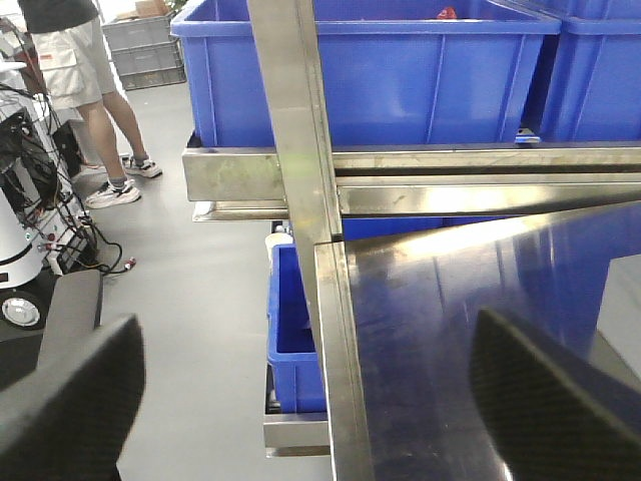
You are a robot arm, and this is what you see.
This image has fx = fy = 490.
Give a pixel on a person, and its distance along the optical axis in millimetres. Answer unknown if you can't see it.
(70, 60), 2148 mm
